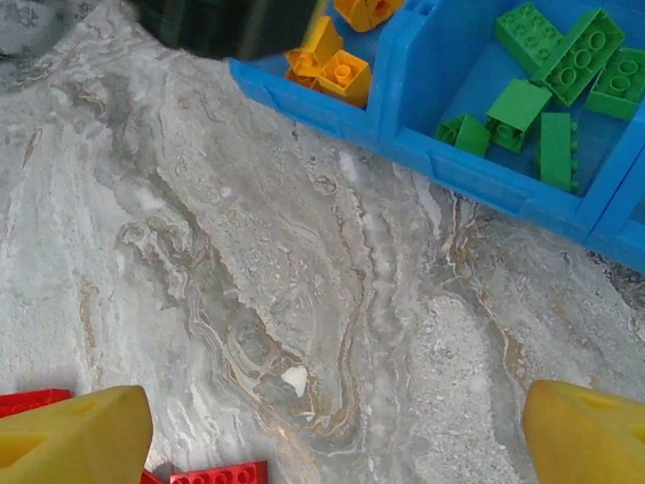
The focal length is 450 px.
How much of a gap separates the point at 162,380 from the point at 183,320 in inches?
1.91

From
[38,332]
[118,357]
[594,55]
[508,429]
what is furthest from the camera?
[38,332]

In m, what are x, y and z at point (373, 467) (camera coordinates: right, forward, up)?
(0.034, 0.294, -0.149)

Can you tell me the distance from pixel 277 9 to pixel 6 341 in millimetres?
393

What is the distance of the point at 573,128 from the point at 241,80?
0.263 m

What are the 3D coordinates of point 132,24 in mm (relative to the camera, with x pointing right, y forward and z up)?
(-231, 540, 264)

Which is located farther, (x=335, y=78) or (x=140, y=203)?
(x=140, y=203)

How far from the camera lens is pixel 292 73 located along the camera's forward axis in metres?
0.404

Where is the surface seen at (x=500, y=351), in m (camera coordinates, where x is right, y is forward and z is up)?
(0.120, 0.299, -0.074)

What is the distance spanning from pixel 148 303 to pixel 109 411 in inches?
12.86

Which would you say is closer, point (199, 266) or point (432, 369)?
point (432, 369)

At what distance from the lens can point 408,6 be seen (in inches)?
11.31

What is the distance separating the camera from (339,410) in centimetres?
31.3

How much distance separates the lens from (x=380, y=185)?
1.210 ft

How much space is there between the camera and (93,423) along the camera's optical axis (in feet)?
0.250

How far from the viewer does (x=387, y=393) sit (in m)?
0.309

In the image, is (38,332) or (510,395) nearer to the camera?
(510,395)

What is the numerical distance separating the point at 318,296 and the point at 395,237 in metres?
0.076

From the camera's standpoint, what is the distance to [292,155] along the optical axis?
404 millimetres

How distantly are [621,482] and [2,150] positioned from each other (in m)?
0.625

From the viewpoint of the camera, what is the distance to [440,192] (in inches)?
13.87

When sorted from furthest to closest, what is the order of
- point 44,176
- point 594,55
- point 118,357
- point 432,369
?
point 44,176 → point 118,357 → point 594,55 → point 432,369

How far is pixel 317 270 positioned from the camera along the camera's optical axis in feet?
1.169
